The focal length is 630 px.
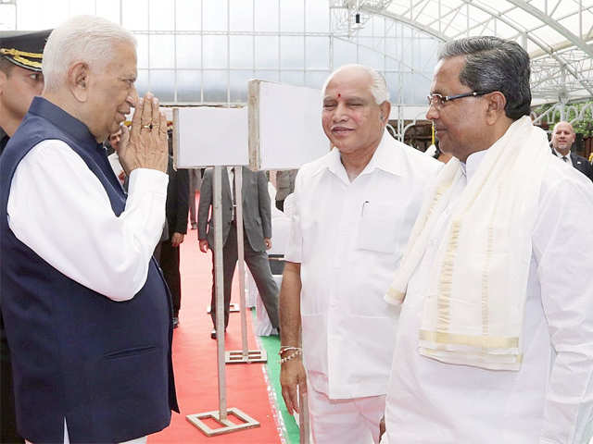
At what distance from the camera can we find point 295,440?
134 inches

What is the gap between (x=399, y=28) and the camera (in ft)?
68.4

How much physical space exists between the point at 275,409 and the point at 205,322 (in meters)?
2.23

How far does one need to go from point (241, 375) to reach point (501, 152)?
135 inches

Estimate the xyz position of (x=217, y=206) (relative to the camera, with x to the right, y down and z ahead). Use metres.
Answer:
(-0.48, -0.09, 3.80)

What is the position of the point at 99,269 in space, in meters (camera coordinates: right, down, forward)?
(-0.41, 0.10, 1.32)

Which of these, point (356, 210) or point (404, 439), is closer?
point (404, 439)

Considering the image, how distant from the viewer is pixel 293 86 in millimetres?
2961

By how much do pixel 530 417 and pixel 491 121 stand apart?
0.69 metres

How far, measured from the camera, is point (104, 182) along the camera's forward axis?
1.45m

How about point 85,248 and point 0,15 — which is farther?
point 0,15

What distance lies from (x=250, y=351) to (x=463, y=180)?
3.52 meters

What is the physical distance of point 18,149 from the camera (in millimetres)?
1353

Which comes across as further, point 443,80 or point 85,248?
point 443,80

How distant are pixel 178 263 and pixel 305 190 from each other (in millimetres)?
3680

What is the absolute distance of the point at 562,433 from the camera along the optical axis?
131cm

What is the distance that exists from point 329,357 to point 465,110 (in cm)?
92

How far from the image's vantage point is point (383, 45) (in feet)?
67.9

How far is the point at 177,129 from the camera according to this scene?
3461 mm

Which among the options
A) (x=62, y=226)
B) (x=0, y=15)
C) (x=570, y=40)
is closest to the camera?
(x=62, y=226)

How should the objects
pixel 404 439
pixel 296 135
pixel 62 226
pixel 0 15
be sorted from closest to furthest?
pixel 62 226 → pixel 404 439 → pixel 296 135 → pixel 0 15

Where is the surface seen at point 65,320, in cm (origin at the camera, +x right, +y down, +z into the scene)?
(-50, 21, 136)

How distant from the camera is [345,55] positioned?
800 inches
